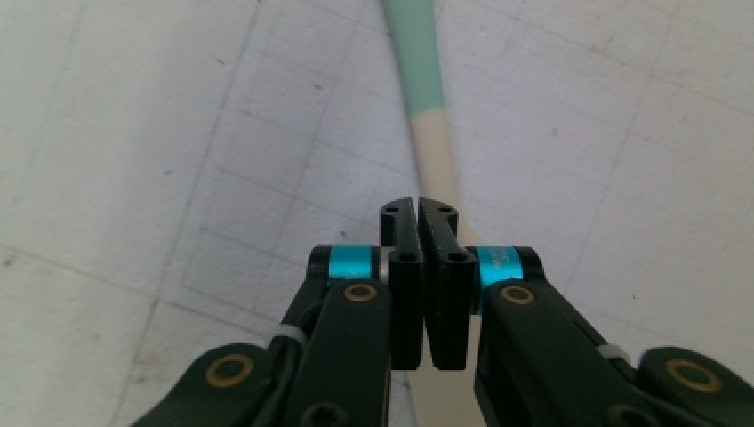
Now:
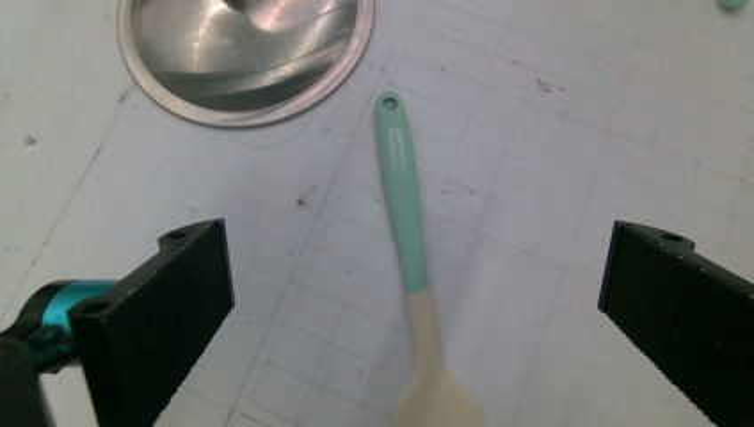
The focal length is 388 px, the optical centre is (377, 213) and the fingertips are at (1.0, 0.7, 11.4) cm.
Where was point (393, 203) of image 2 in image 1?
out of view
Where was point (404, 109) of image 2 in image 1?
out of view
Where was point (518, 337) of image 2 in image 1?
[575, 177]
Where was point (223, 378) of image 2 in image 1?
[136, 255]
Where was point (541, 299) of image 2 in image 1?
[612, 121]
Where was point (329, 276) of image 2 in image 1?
[287, 95]
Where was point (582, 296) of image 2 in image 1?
[673, 114]
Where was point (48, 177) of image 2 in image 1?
out of view
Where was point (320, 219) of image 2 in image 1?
[266, 5]
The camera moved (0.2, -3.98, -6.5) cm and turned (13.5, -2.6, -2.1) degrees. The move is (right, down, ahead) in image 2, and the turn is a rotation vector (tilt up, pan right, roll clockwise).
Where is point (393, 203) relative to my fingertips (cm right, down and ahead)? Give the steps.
In image 1: out of view, so can't triangulate
Depth ≈ 19.6 cm
Right of the camera = (x − centre x) × depth ÷ focal length = (393 − 377) × 19.6 ÷ 388 = 0.8 cm
Down from the camera = (y − centre y) × depth ÷ focal length = (203 − 213) × 19.6 ÷ 388 = -0.5 cm
Offset = (right, down, depth) − fingertips = (0.8, -0.5, 19.6) − (1.0, 0.7, 11.4) = (-0.2, -1.2, 8.2) cm
Is that point where the fingertips would close? no
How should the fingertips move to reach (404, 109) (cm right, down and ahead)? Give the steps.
In image 1: out of view, so can't triangulate
Depth ≈ 20.8 cm
Right of the camera = (x − centre x) × depth ÷ focal length = (404 − 377) × 20.8 ÷ 388 = 1.4 cm
Down from the camera = (y − centre y) × depth ÷ focal length = (109 − 213) × 20.8 ÷ 388 = -5.6 cm
Offset = (right, down, depth) − fingertips = (1.4, -5.6, 20.8) − (1.0, 0.7, 11.4) = (0.4, -6.3, 9.4) cm
Is that point where the fingertips would close? no
